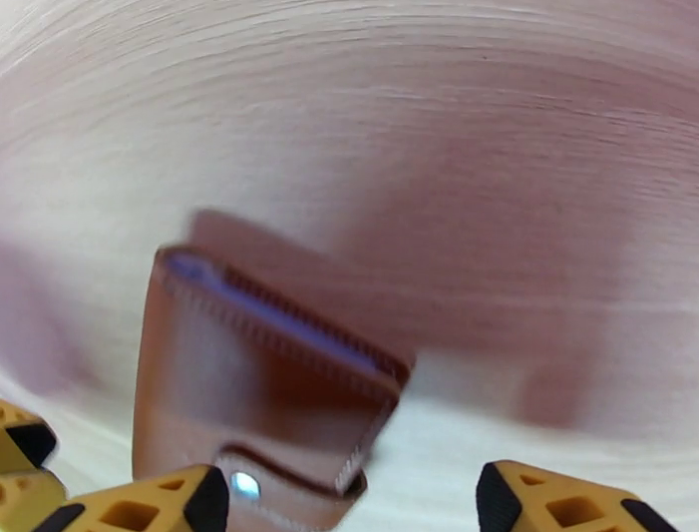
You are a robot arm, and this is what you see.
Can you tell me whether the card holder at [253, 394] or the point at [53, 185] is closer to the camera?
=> the card holder at [253, 394]
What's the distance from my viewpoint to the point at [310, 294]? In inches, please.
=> 4.3 in
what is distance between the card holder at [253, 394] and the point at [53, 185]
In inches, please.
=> 4.6 in
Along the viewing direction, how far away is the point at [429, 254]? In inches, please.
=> 3.9 in
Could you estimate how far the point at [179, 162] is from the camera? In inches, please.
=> 4.4 in
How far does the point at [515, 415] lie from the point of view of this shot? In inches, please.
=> 4.1 in
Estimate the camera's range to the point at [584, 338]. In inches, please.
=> 3.6 in
